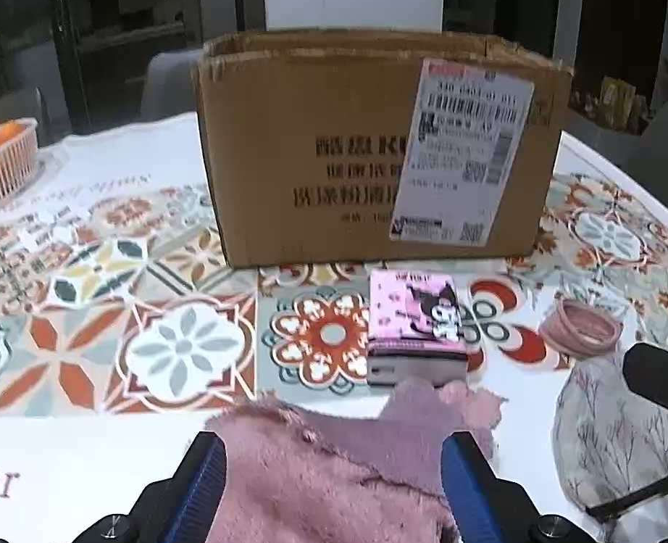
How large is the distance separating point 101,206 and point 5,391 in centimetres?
24.7

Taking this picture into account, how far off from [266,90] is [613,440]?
0.848 ft

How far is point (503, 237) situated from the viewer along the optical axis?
0.31 meters

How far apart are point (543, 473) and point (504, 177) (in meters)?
0.18

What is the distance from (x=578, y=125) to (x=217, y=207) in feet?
8.02

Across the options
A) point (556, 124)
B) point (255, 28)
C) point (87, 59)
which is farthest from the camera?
point (87, 59)

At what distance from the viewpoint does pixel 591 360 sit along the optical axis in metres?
0.19

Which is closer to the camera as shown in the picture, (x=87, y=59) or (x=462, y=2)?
(x=87, y=59)

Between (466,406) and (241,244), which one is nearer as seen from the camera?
(466,406)

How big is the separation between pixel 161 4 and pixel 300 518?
3805 millimetres

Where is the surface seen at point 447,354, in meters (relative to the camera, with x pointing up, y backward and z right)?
(-0.040, -0.210, 0.055)

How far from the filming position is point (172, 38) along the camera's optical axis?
2.82m

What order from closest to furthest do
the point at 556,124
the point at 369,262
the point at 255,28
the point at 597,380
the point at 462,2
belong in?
the point at 597,380 → the point at 556,124 → the point at 369,262 → the point at 255,28 → the point at 462,2

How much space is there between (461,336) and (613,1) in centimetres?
273.1

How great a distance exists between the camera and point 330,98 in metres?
0.24

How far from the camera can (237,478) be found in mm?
160

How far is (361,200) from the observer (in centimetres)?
28.3

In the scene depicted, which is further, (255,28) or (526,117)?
(255,28)

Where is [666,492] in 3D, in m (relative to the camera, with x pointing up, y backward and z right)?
(-0.105, -0.157, 0.170)

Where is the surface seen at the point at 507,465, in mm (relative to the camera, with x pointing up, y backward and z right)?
(-89, -184, 83)

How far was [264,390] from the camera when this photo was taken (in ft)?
0.74

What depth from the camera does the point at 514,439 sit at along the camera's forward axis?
0.20 meters

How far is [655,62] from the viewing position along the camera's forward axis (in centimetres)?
202.2
